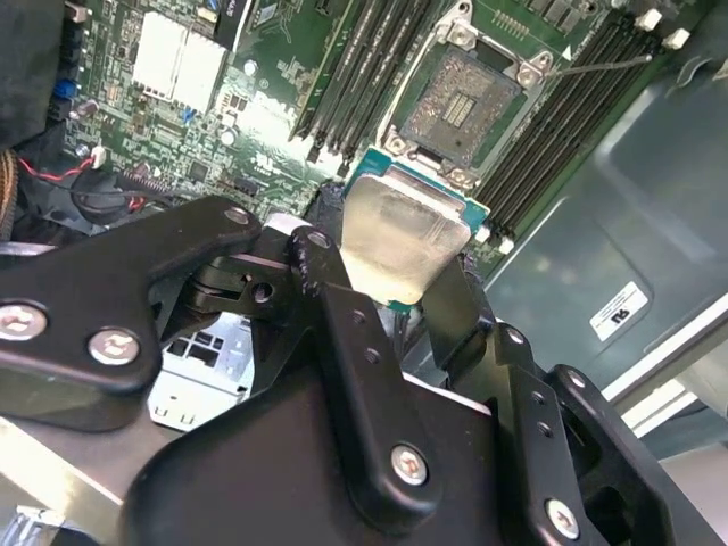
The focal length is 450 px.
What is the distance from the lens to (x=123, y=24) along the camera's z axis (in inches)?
9.87

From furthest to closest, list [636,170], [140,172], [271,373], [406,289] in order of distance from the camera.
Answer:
[140,172] > [636,170] > [406,289] > [271,373]

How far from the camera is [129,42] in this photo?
0.256 metres

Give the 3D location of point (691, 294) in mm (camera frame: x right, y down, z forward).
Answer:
(140, 10, 190)

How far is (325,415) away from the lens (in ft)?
0.234

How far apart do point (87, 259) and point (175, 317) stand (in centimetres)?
2.7

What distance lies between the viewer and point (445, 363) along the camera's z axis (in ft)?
0.426

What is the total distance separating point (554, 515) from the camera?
0.215ft

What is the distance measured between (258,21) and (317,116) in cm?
8.3

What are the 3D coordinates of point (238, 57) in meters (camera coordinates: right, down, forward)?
(-0.072, -0.124, 0.260)

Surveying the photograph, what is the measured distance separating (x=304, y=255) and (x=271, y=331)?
0.068ft

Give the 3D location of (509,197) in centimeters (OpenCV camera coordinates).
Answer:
(10.0, -5.0, 30.7)

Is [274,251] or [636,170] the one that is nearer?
[274,251]

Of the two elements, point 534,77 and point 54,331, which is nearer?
point 54,331

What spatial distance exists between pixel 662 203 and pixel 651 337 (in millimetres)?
74

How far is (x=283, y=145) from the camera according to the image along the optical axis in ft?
0.951

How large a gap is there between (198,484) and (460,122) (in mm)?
264

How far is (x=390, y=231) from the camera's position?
0.474ft

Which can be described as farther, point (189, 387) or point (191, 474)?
point (189, 387)

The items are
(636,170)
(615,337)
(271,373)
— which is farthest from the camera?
(636,170)

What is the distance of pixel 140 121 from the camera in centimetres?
28.0

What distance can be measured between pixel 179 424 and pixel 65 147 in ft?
0.674

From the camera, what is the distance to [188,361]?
0.298m
